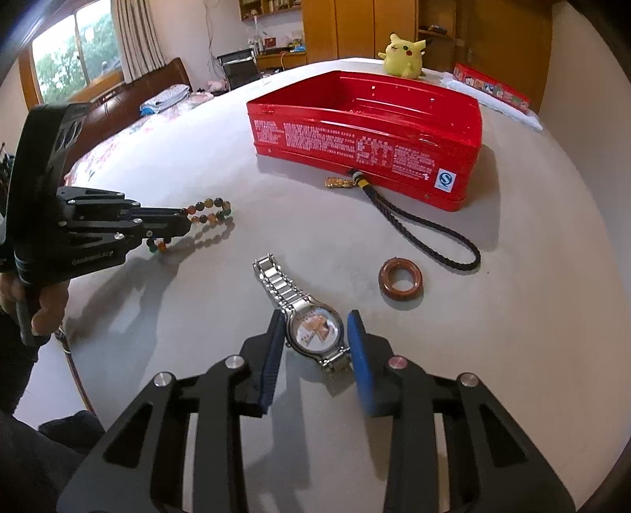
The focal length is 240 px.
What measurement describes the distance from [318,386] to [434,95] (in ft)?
1.332

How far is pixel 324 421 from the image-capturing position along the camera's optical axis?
0.346ft

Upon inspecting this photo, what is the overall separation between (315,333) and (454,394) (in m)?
0.076

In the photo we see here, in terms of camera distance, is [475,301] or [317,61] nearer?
[475,301]

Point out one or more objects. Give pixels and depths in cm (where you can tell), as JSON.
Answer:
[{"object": "open red tin", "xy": [366, 146], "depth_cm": 19.3}, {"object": "yellow plush toy", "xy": [404, 55]}, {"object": "brown ring", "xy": [400, 278]}, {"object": "silver wristwatch", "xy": [314, 332], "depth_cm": 12.1}, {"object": "dark braided cord", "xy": [425, 233]}, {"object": "flat red box", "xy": [492, 89]}]

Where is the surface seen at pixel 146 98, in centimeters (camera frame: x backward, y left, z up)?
(-156.5, 171.4, 161.6)

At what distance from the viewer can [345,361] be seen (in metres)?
0.119

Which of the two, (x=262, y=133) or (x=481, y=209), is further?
(x=262, y=133)

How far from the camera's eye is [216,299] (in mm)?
154

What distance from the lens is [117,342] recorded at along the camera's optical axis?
0.436 ft

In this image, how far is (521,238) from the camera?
0.167 metres

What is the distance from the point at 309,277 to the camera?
0.160 m

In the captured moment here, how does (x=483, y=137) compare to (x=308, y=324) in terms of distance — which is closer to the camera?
(x=308, y=324)

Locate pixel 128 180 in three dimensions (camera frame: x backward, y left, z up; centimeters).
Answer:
(-28.7, 30.3, 12.6)

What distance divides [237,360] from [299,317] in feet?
0.181

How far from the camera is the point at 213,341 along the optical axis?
135 mm

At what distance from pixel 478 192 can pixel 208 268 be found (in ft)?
0.871

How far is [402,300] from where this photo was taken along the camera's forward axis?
144 mm
